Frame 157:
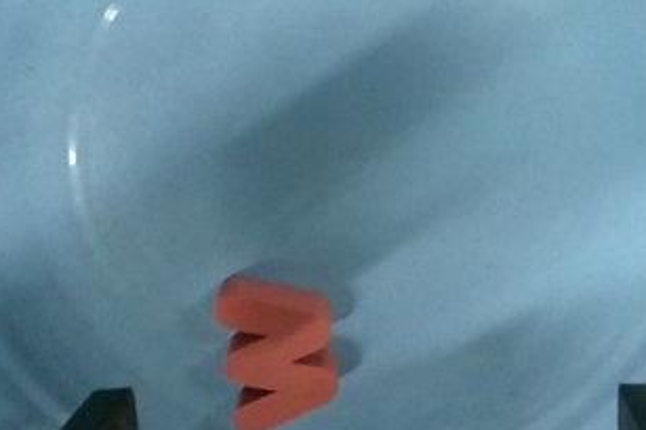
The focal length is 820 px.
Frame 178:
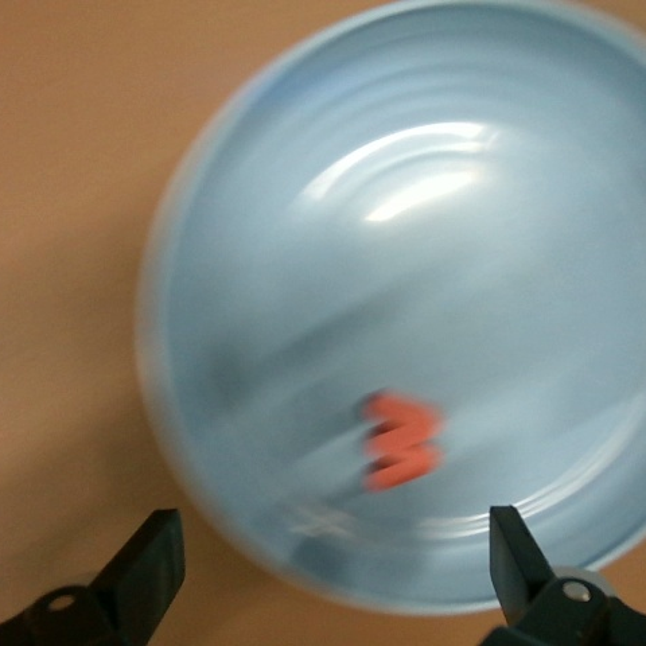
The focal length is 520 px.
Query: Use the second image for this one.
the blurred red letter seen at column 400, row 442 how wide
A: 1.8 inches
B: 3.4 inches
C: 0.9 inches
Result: C
